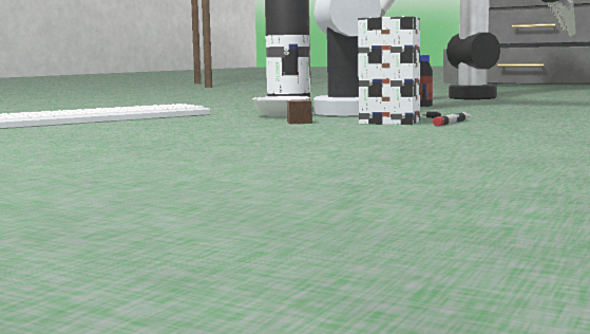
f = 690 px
Question: Say whether the bottle near (287,34) is located less than 2 feet from the camera that shot this. (Y/N)
Answer: N

Question: I'd like to know the distance between point (571,4) and the block near (299,111). I need it in feet. Don't use digits.
Answer: Two feet

Question: Guess how far the keyboard near (77,116) is from the lens. I need it in feet. Don't use digits.
Answer: Four feet

Question: Any idea how far point (459,92) is from the box near (388,70) in feet? Don't use digits.
Answer: Two feet

Question: i need the depth for the block near (299,111)
I need it in feet. Don't use digits.
Answer: Four feet

Question: In the actual world, the keyboard near (77,116) is how far from point (423,93) in feet? Don't use digits.
Answer: Two feet

Question: Checking: how far is the box near (388,70) from my camera right now in feet? Don't use digits.
Answer: Four feet

Question: how far away is point (331,26) from the camera in this shot
I need it in feet. Don't use digits.
Answer: Four feet

